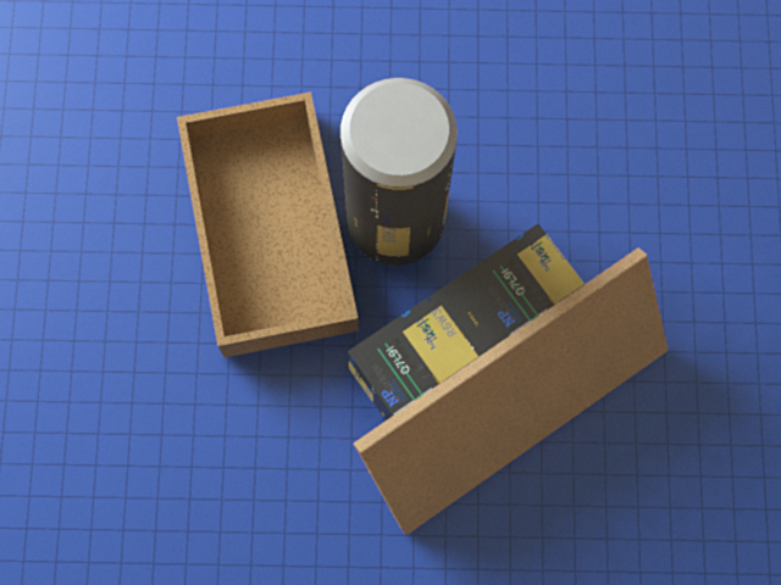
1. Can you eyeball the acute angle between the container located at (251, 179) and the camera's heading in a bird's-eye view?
13°
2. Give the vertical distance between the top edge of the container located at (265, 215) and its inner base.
0.024 m
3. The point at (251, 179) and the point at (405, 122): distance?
0.155 m
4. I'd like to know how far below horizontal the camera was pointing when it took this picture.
75°
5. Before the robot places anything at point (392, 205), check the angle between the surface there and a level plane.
90°
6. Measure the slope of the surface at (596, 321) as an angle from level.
59°
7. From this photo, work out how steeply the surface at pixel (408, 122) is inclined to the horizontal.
0°
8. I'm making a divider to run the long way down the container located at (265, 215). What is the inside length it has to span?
0.121 m
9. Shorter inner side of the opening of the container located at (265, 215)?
0.065 m
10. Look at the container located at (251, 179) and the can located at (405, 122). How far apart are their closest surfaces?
0.006 m
